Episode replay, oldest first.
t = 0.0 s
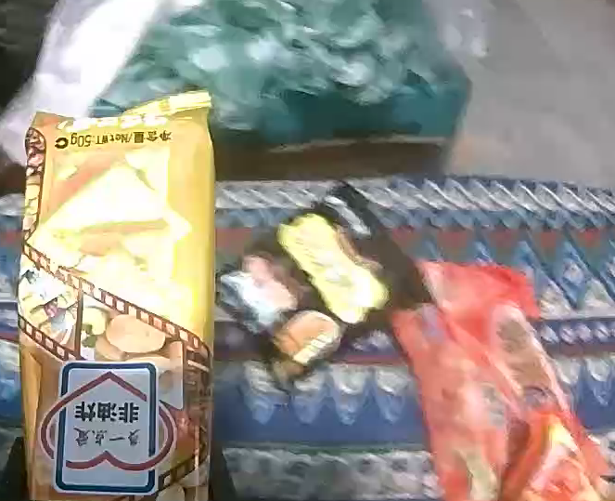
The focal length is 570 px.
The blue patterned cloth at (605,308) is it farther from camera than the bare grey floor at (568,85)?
No
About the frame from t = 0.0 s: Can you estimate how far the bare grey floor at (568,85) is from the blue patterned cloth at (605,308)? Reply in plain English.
The distance separating the blue patterned cloth at (605,308) and the bare grey floor at (568,85) is roughly 1018 millimetres.
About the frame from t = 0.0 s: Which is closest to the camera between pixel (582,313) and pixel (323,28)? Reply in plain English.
In the comparison between pixel (582,313) and pixel (323,28), the closer to the camera is pixel (582,313).
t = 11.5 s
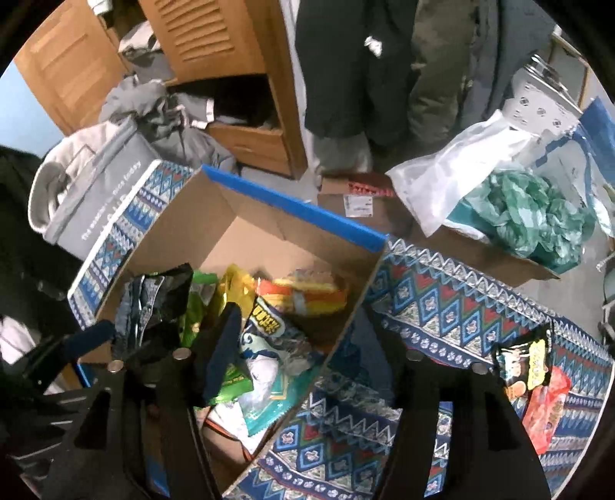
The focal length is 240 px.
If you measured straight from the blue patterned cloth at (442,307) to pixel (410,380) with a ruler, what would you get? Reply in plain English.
The distance separating the blue patterned cloth at (442,307) and pixel (410,380) is roughly 206 millimetres.
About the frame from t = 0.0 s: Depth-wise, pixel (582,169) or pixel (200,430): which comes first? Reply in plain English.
In the depth comparison of pixel (582,169) and pixel (200,430), the closer one is pixel (200,430).
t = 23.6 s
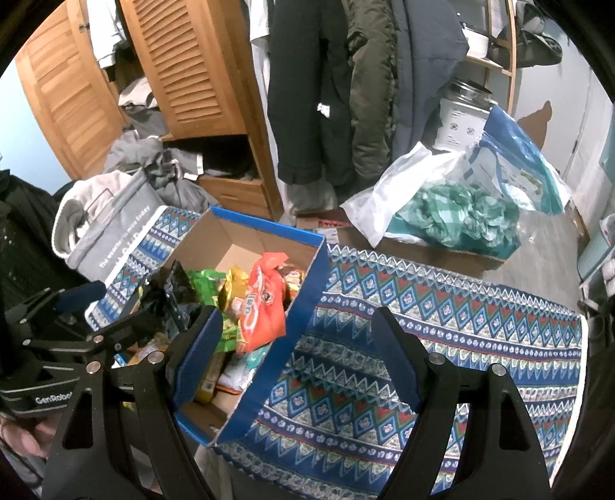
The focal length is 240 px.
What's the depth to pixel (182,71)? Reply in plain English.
Looking through the camera, pixel (182,71) is about 527 millimetres away.
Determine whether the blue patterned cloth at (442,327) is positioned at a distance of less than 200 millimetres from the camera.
No
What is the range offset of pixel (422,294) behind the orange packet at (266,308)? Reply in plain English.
Relative to the orange packet at (266,308), pixel (422,294) is further back by 83 millimetres.
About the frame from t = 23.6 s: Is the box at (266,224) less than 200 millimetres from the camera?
No
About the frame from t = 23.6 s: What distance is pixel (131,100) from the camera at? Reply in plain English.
The range from the camera to pixel (131,100) is 700 millimetres.
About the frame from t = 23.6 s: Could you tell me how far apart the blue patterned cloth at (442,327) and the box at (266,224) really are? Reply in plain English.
The blue patterned cloth at (442,327) and the box at (266,224) are 326 millimetres apart.
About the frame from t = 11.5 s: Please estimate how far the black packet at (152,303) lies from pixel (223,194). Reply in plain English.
Measured point to point, the black packet at (152,303) and pixel (223,194) are 189 millimetres apart.
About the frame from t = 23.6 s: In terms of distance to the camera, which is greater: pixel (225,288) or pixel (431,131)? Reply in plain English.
Of the two, pixel (225,288) and pixel (431,131), the farther is pixel (431,131).
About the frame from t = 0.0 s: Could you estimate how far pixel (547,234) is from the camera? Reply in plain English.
The photo places pixel (547,234) at a depth of 370 millimetres.
